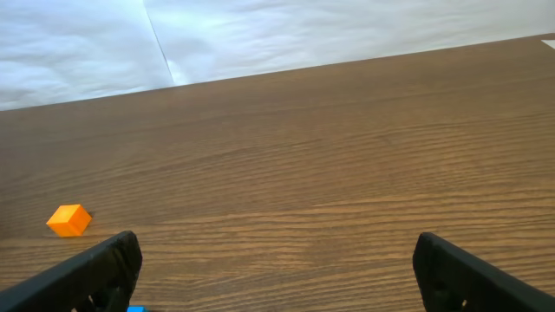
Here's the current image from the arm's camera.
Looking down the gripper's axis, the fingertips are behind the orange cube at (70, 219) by 16.9 centimeters.
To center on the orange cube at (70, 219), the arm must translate left.
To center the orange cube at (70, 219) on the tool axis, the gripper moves 23.5 centimeters to the left and 13.7 centimeters down.
